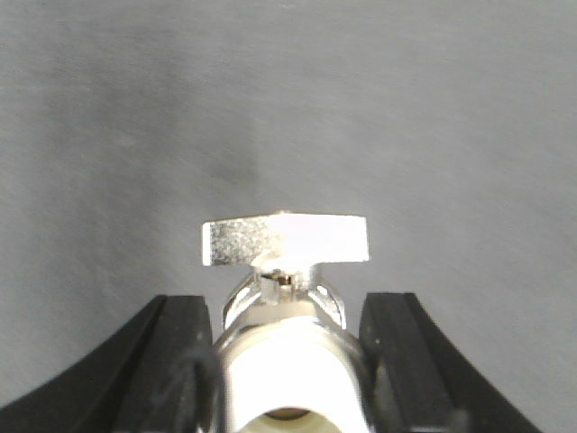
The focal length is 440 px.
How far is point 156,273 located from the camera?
10.95 inches

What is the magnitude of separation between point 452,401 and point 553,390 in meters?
0.265

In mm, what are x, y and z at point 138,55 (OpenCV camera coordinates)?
(-89, -90, 285)

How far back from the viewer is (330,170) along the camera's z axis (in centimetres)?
28.4

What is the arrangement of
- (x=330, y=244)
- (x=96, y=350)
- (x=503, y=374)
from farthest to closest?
(x=503, y=374) → (x=330, y=244) → (x=96, y=350)

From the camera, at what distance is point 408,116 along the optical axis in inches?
11.33

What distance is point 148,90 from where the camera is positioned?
284 mm

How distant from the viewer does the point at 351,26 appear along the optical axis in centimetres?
29.0

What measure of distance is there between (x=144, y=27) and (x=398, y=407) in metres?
0.277

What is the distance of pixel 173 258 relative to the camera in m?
0.279

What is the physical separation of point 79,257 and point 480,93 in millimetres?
274

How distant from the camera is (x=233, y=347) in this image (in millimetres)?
98

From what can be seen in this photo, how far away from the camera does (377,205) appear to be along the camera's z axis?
0.931 ft

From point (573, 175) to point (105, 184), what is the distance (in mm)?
298

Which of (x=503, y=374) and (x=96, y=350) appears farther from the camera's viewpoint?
(x=503, y=374)

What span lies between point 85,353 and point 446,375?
0.253 metres

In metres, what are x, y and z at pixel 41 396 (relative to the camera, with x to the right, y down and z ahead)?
(-0.039, 0.033, 0.073)

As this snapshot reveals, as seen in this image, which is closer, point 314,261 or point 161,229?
point 314,261

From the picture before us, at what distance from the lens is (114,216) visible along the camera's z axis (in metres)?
0.279

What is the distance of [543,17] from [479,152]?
10.1 cm

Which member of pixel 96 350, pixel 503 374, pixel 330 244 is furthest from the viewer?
pixel 503 374

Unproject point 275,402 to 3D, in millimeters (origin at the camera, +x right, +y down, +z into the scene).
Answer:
(-1, 43, 94)

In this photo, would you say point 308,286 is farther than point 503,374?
No
